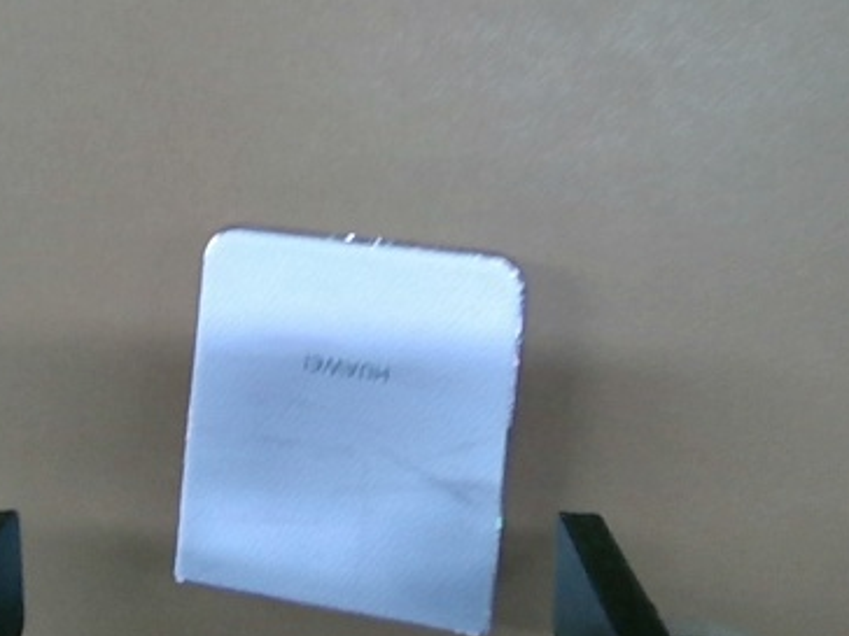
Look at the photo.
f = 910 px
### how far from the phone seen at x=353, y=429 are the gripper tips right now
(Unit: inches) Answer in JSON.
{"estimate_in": 1.6}

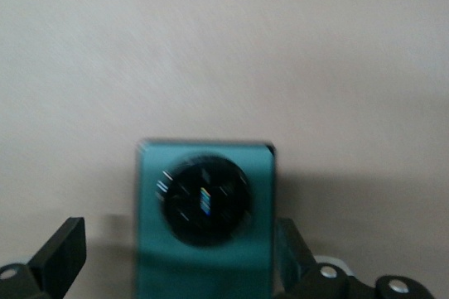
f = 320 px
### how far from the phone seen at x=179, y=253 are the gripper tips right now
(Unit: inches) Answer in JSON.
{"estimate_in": 0.6}

